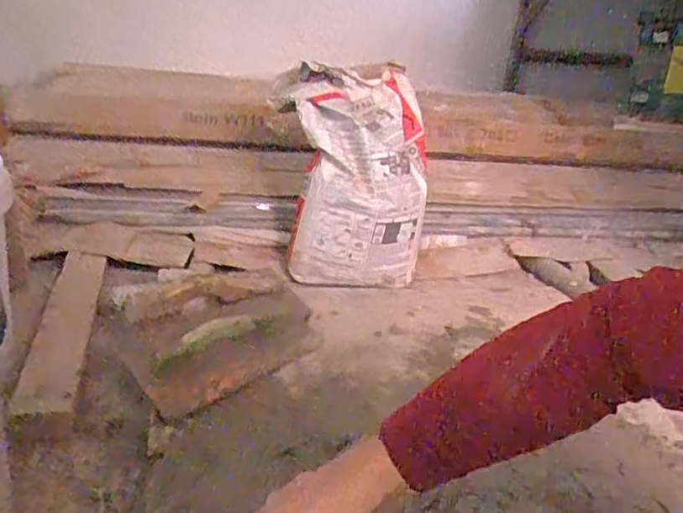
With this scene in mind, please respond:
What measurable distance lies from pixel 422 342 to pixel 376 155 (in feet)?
1.021

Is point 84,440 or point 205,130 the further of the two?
point 205,130

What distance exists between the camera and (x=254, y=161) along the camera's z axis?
1178 millimetres

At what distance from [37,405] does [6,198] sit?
0.966 ft

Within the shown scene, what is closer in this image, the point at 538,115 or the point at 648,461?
the point at 648,461

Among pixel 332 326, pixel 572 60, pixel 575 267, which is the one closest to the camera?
pixel 332 326

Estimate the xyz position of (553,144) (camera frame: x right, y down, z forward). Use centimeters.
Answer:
(48.8, -25.9, 136.9)

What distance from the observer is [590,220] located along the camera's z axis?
50.88 inches

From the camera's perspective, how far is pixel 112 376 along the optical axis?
0.799 m

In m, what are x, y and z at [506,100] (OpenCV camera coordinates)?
(0.373, -0.351, 1.338)

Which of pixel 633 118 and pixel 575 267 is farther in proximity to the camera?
pixel 633 118

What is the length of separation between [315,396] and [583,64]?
0.929 meters

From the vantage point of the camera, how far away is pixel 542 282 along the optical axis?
1.167 meters

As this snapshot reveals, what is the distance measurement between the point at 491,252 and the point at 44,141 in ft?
3.003

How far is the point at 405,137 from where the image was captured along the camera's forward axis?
0.992 m

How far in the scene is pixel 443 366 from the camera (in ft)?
3.003

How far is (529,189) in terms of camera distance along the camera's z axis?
127.9 cm

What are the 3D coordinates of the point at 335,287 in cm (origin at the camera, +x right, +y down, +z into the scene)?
(-1.1, 5.5, 106.5)

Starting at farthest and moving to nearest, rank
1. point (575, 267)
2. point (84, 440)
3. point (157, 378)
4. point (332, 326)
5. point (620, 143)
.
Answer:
1. point (620, 143)
2. point (575, 267)
3. point (332, 326)
4. point (157, 378)
5. point (84, 440)

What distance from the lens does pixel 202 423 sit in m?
0.754

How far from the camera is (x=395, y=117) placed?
0.969 m

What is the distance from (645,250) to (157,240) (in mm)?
1024

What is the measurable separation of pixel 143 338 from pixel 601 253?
3.126 feet
